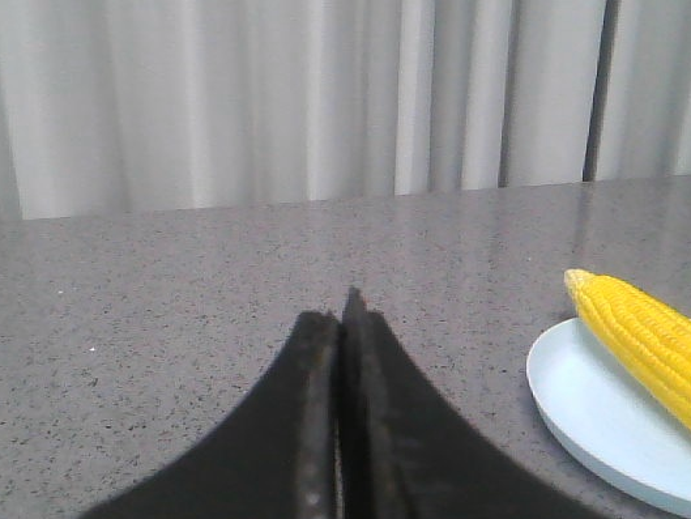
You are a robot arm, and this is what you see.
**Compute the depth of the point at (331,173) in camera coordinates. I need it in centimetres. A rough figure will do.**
75

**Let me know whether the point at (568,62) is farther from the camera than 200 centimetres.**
No

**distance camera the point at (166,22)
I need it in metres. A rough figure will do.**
0.65

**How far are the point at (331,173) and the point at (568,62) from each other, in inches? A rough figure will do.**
12

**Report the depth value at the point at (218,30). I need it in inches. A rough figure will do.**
26

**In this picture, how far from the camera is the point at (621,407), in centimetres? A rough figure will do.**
40

